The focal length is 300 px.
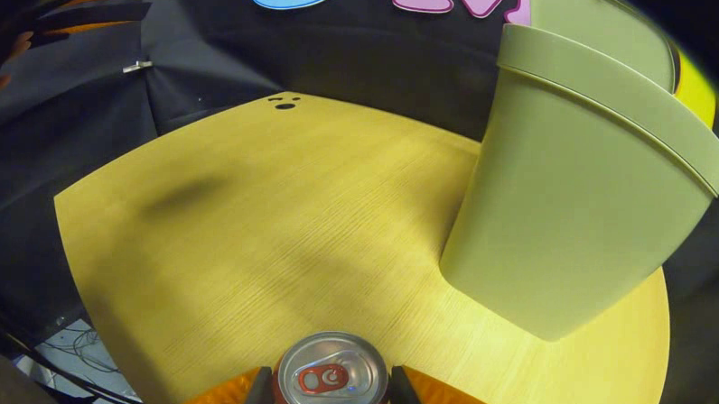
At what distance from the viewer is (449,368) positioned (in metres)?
0.213

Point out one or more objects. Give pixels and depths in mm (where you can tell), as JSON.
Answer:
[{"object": "pop can", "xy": [331, 380], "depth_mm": 107}, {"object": "bin", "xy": [582, 190]}]

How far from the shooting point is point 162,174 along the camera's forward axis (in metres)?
0.454

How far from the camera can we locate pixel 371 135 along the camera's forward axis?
0.607m

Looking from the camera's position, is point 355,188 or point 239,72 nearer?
point 355,188

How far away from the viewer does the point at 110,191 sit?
411 millimetres

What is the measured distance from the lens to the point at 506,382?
199 mm

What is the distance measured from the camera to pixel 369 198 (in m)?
0.417

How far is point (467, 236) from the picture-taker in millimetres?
257

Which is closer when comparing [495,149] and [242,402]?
[242,402]

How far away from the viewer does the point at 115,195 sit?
40.0 cm

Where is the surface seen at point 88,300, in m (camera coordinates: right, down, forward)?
(-0.336, 0.119, 0.219)

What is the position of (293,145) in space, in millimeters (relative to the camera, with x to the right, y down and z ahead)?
(-126, -129, 551)

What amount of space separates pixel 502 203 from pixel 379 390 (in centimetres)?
18.2

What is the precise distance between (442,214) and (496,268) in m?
0.158

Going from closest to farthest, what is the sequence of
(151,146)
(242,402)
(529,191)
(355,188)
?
1. (242,402)
2. (529,191)
3. (355,188)
4. (151,146)

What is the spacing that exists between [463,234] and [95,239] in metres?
0.504

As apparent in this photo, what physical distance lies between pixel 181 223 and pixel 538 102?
0.424 m
